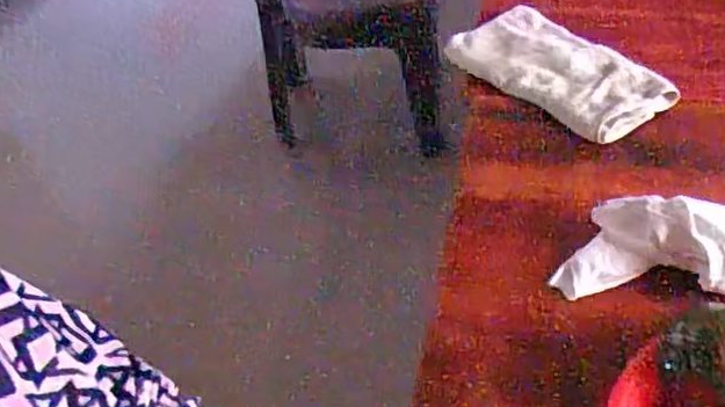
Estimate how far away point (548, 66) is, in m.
0.738
